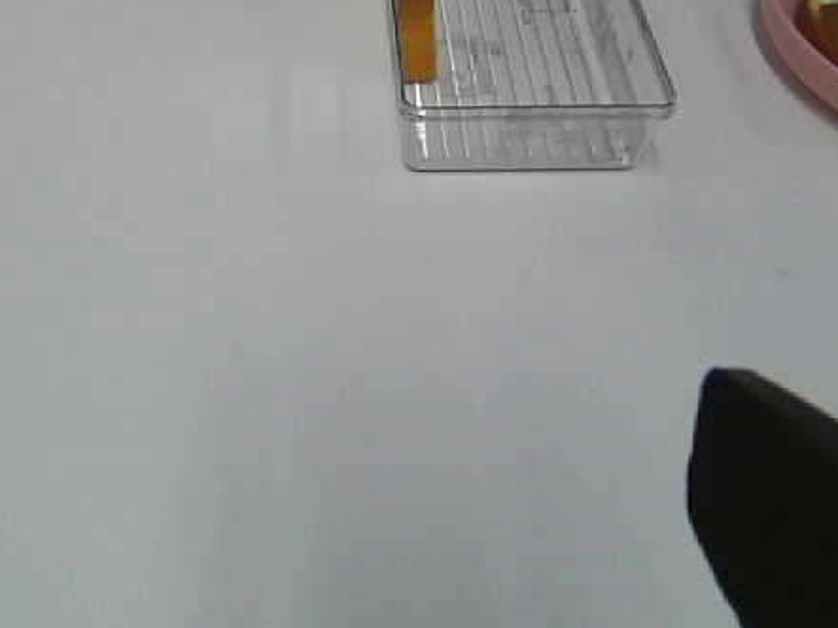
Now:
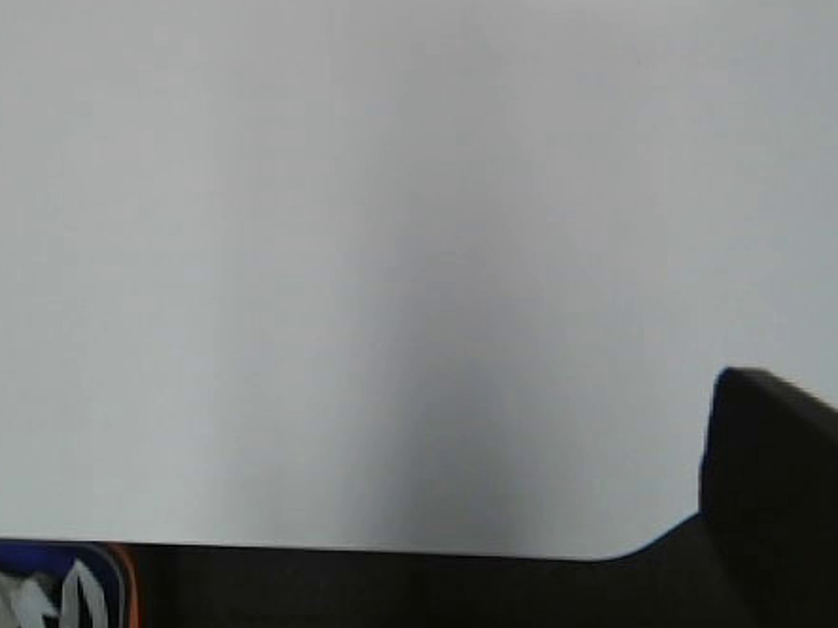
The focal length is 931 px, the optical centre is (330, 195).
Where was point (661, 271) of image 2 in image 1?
[635, 433]
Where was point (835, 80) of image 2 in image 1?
[769, 256]
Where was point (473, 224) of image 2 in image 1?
[441, 393]
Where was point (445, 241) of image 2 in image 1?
[413, 410]
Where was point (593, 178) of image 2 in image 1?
[555, 347]
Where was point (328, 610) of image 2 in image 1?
out of view
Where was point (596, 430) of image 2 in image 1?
[592, 602]
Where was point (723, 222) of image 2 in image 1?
[689, 384]
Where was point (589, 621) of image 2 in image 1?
out of view
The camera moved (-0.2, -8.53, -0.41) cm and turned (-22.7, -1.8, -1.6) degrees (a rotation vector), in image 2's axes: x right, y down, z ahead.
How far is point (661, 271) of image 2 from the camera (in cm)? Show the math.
Match in image 1: (635, 433)
Lens distortion: small
With the camera's turn undone = (635, 433) rotated by (22.7, 1.8, 1.6) degrees = (659, 67)
Disparity in y = 67 - 271 = -204 px
Pixels from centre = 67 - 195 = -128 px
Depth = (focal length · move down - pixels from centre · move ahead) / disparity = (931 · (-8.53) - (-128) · (-0.41)) / (-204) = (-7941.43 - 52.48) / (-204) = -7993.91 / (-204) = 39.2 cm
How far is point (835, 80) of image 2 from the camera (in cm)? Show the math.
Match in image 1: (769, 256)
Lens distortion: small
With the camera's turn undone = (769, 256) rotated by (22.7, 1.8, 1.6) degrees = (833, -113)
Disparity in y = -113 - 80 = -193 px
Pixels from centre = -113 - 195 = -308 px
Depth = (focal length · move down - pixels from centre · move ahead) / disparity = (931 · (-8.53) - (-308) · (-0.41)) / (-193) = (-7941.43 - 126.28) / (-193) = -8067.71 / (-193) = 41.8 cm
